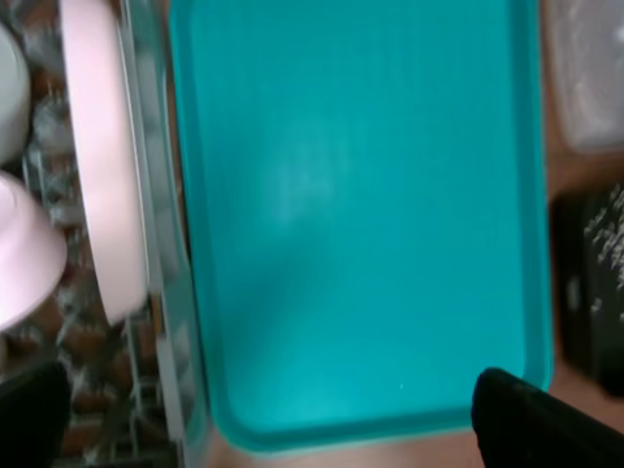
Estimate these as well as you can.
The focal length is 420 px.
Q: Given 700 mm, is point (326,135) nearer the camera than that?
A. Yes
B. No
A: A. Yes
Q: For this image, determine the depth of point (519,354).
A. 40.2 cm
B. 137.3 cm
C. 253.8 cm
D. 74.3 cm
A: A. 40.2 cm
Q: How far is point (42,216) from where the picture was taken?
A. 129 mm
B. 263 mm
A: B. 263 mm
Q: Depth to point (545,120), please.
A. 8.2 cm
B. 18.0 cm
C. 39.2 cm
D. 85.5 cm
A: C. 39.2 cm
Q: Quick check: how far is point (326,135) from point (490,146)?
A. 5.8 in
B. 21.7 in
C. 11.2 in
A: A. 5.8 in
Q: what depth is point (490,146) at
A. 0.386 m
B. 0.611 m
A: A. 0.386 m
